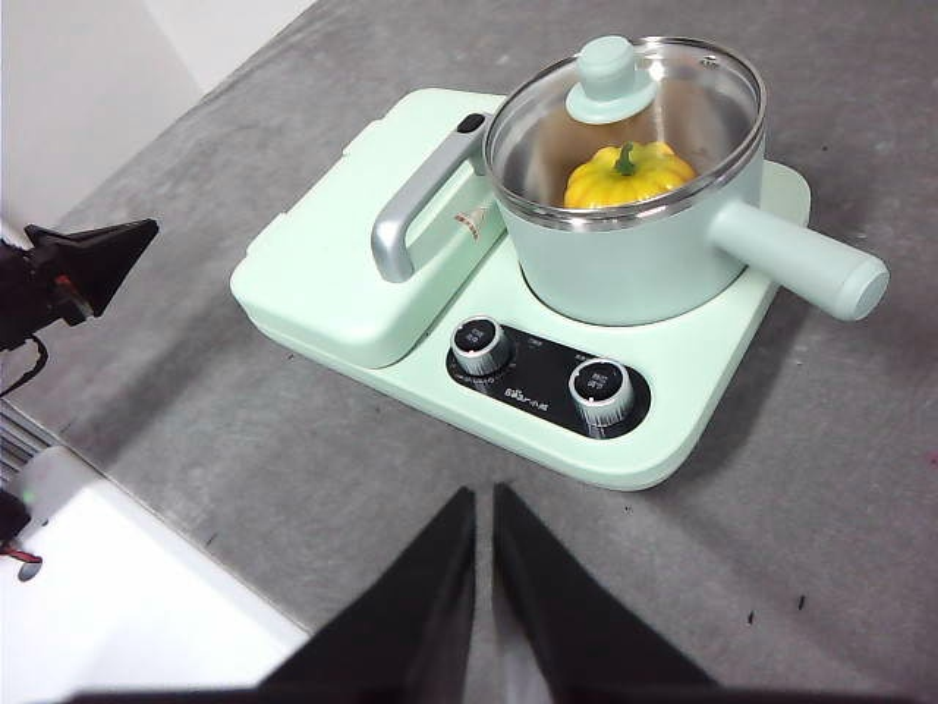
In 'from the camera, the chrome handle is on the ___ of the lid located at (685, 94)', which option is incorrect, right or left?
Answer: Right
Shove the chrome handle toward the lid: does it go left or right in this picture?
Answer: Right
